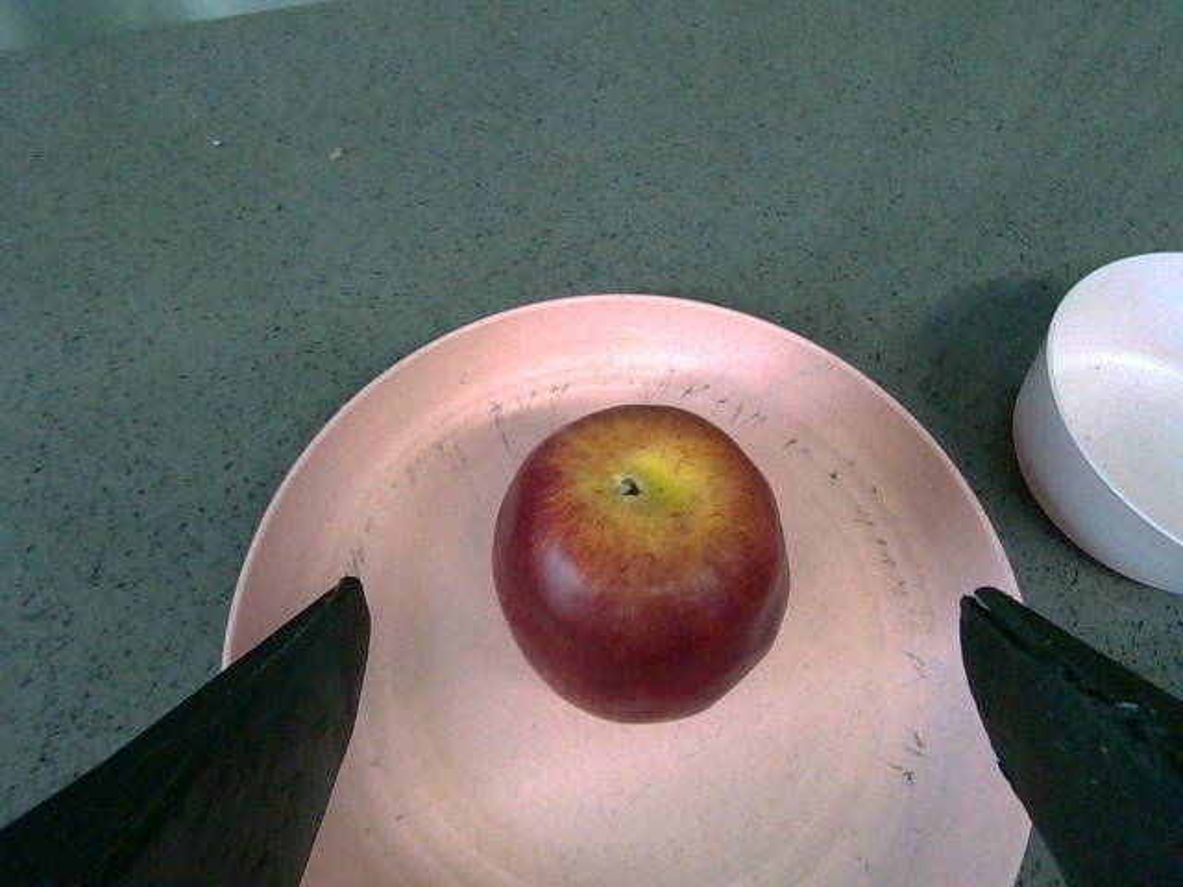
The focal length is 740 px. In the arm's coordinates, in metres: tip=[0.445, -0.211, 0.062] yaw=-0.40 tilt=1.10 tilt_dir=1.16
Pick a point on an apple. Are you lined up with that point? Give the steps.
Apple: pixel (642, 562)
Where the gripper would land if it went straight down: (598, 773)
Error right in the picture: about 0.005 m
Error up in the picture: about 0.032 m
Picture right, in the arm's axes = (cos(yaw), sin(yaw)) = (cos(-0.40), sin(-0.40)) = (0.921, -0.389)
Picture up, in the arm's axes = (-sin(yaw), cos(yaw)) = (0.389, 0.921)
Move = error right * picture right + error up * picture up = 0.005 * (0.921, -0.389) + 0.032 * (0.389, 0.921) = (0.017, 0.028) m
Goal = tip + move = (0.445, -0.211) + (0.017, 0.028) = (0.462, -0.183) m
Distance to move = sqrt(0.017^2 + 0.028^2) = 0.033 m
Lined up (within 0.02 m)? 0.033 >= 0.02, so no
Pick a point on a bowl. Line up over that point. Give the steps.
Bowl: pixel (1098, 407)
Where the gripper would land if it went straight down: (598, 773)
Error right in the picture: about 0.181 m
Error up in the picture: about 0.126 m
Picture right, in the arm's axes = (cos(yaw), sin(yaw)) = (cos(-0.40), sin(-0.40)) = (0.921, -0.389)
Picture up, in the arm's axes = (-sin(yaw), cos(yaw)) = (0.389, 0.921)
Move = error right * picture right + error up * picture up = 0.181 * (0.921, -0.389) + 0.126 * (0.389, 0.921) = (0.216, 0.046) m
Goal = tip + move = (0.445, -0.211) + (0.216, 0.046) = (0.661, -0.165) m
Distance to move = sqrt(0.216^2 + 0.046^2) = 0.221 m
Lined up to begin with (within 0.02 m)? 0.221 >= 0.02, so no
